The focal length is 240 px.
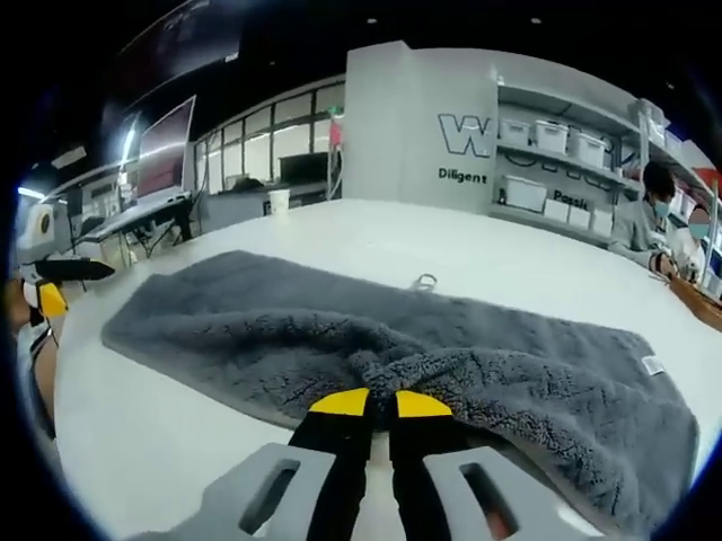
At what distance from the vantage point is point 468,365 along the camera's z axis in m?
0.126

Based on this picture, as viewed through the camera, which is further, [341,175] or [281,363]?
[341,175]

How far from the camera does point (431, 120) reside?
6.935ft

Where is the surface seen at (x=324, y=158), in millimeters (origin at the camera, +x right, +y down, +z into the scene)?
(-678, -1753, 3057)

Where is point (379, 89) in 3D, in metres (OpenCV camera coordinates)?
(0.090, -2.206, 2.106)

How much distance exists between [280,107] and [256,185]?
7.997 ft

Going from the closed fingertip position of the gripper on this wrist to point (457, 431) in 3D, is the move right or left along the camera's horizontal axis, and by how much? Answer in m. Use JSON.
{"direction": "right", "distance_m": 0.019}

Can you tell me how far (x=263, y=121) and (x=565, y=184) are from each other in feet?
16.692

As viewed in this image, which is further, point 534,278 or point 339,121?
point 339,121

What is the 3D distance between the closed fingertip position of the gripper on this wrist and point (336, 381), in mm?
36

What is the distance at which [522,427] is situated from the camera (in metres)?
0.095

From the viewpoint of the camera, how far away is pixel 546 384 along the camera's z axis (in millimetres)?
118

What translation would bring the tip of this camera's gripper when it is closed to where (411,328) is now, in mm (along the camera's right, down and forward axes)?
(24, -13, 79)

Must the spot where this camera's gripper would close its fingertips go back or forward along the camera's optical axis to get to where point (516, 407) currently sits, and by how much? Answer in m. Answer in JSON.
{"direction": "back", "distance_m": 0.023}

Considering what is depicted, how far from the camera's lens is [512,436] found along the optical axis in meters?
0.095

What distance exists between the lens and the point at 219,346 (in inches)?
6.29

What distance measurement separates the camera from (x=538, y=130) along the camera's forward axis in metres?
1.253

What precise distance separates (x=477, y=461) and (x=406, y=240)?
458 mm

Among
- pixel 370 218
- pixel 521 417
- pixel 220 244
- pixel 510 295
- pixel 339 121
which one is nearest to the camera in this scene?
pixel 521 417

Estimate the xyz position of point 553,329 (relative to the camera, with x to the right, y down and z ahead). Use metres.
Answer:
(0.191, 0.052, 0.195)

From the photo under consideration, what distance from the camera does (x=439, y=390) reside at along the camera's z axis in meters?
0.112

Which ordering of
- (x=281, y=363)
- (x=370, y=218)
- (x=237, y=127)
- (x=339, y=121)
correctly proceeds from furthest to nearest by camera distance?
(x=237, y=127) > (x=339, y=121) > (x=370, y=218) > (x=281, y=363)

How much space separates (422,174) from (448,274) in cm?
241.8

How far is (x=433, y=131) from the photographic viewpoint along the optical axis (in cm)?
216.6

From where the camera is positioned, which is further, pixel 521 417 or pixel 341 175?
pixel 341 175

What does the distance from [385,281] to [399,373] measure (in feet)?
0.664

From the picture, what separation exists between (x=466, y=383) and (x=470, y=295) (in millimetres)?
188
